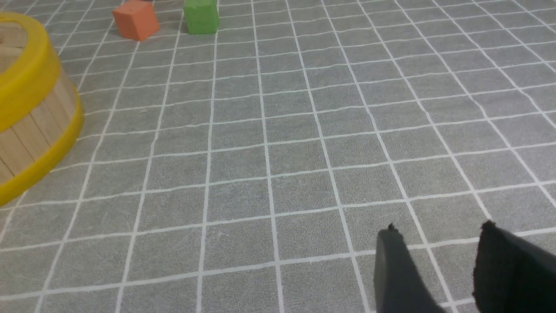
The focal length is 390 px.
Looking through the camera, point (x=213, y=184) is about 12.1 inches away.
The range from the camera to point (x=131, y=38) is 19.8 inches.
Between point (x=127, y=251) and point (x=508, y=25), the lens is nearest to point (x=127, y=251).
